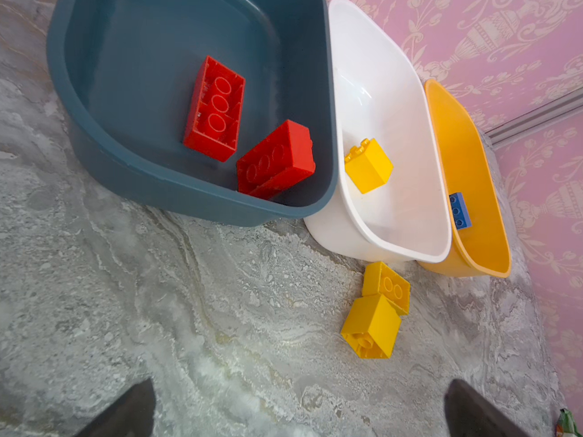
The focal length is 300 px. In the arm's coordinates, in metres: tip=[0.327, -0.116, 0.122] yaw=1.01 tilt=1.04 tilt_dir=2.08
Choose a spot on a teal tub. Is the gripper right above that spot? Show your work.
Teal tub: at (152, 171)
Going straight down, the gripper lands at: (175, 380)
Gap right in the image ≈ -0.045 m
Gap up in the image ≈ 0.081 m
Image right, in the arm's axes = (cos(yaw), sin(yaw)) = (cos(1.01), sin(1.01)) = (0.532, 0.847)
Image up, in the arm's axes = (-sin(yaw), cos(yaw)) = (-0.847, 0.532)
Move = gap right × image right + gap up × image up = -0.045 × (0.532, 0.847) + 0.081 × (-0.847, 0.532) = (-0.093, 0.005) m
New position = tip + move = (0.327, -0.116) + (-0.093, 0.005) = (0.234, -0.111) m
Length of the move = √((-0.093)² + 0.005²) = 0.093 m
Lined up (within 0.02 m)? 0.093 ≥ 0.02, so no
